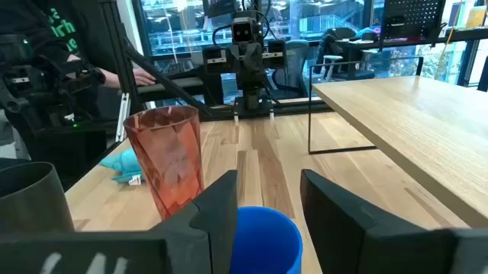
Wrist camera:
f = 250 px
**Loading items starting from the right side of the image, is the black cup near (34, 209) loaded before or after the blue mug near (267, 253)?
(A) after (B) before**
A

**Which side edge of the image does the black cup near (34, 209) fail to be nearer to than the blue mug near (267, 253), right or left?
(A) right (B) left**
A

